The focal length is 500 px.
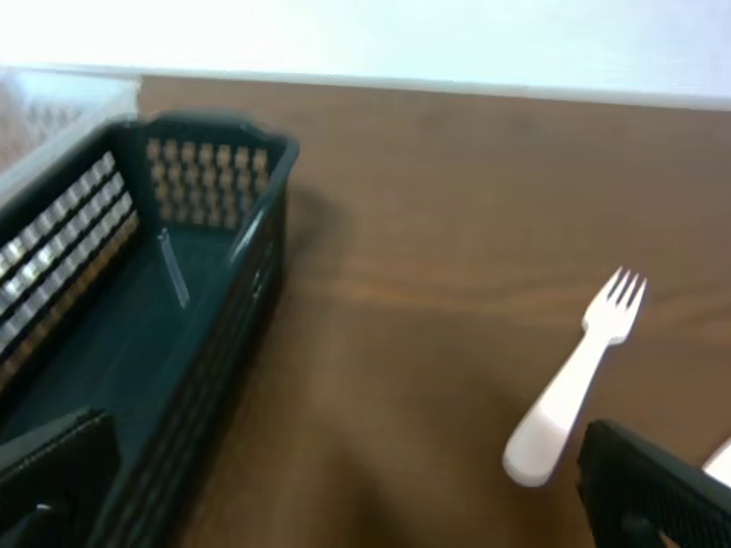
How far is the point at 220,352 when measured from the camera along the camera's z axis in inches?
8.46

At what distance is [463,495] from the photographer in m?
0.226

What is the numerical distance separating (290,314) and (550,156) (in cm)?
29.1

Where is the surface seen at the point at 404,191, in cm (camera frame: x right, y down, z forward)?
(3.1, -6.7, 40.4)

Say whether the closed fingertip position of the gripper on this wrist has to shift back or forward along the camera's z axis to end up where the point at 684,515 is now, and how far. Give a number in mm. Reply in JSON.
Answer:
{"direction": "back", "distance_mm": 25}

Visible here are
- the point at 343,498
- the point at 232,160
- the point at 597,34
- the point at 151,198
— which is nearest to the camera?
the point at 343,498

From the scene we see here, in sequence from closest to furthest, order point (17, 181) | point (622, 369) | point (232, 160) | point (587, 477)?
point (587, 477) < point (17, 181) < point (622, 369) < point (232, 160)

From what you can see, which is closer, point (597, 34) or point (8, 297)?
point (8, 297)

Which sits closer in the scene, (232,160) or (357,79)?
(232,160)

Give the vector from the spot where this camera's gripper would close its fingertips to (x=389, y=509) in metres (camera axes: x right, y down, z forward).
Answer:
(0.015, 0.070, 0.126)

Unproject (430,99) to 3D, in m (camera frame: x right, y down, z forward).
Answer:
(0.069, -0.188, 0.534)

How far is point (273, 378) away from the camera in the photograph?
0.879 feet

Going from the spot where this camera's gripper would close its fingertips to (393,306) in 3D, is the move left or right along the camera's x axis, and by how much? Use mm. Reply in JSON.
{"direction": "right", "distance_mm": 22}

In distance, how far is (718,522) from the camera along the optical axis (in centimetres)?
6.4

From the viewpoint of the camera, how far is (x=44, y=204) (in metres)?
0.255

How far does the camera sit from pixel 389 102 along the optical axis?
52.5cm

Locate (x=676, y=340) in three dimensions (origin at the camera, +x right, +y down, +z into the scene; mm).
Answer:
(184, 39, 299)

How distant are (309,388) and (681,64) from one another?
0.517 m

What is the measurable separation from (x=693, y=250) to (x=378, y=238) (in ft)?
0.739

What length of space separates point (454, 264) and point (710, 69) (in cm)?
40.0

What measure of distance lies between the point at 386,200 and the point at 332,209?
44 millimetres

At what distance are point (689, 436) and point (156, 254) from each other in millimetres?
329

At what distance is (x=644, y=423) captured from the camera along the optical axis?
0.843ft

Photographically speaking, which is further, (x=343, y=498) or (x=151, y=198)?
(x=151, y=198)

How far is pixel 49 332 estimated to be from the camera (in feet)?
0.879

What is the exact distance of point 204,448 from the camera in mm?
227

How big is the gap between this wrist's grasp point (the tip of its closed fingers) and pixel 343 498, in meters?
0.145
